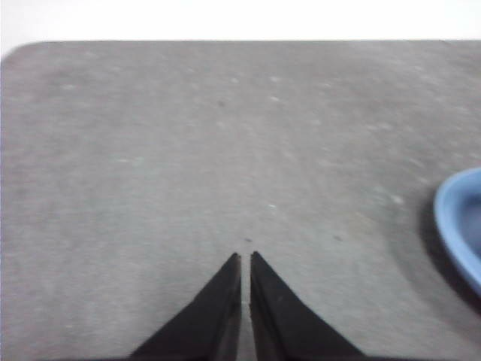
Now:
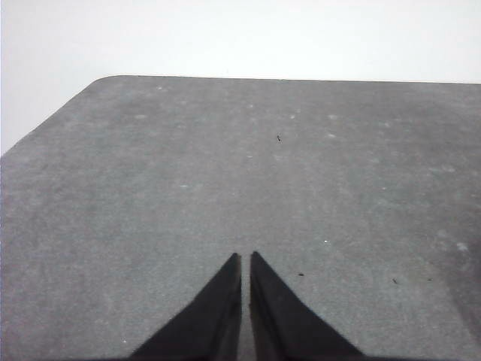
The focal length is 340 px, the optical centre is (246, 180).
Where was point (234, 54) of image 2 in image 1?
[169, 14]
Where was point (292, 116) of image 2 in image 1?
[234, 80]
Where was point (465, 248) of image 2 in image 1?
[400, 201]
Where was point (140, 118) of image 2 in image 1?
[68, 88]
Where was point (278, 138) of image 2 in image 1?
[220, 104]
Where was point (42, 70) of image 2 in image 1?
out of view
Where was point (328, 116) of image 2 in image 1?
[271, 78]
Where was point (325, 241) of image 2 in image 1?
[271, 205]
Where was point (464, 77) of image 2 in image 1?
[399, 34]
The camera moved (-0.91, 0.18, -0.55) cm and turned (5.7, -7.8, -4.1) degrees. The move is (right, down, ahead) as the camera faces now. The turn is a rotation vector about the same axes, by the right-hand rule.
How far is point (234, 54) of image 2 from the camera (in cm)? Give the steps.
In image 1: (169, 14)
Lens distortion: small
With the camera's turn undone = (169, 14) rotated by (-5.7, 7.8, 4.1) degrees = (229, 54)
Shift in x = 229 - 234 = -5 px, too small to triangulate
Depth by eye ~ 68.1 cm
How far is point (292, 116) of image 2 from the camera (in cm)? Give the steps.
In image 1: (234, 80)
Lens distortion: small
With the camera's turn undone = (234, 80) rotated by (-5.7, 7.8, 4.1) degrees = (286, 116)
Shift in x = 286 - 292 = -6 px, too small to triangulate
Depth by eye ~ 54.5 cm
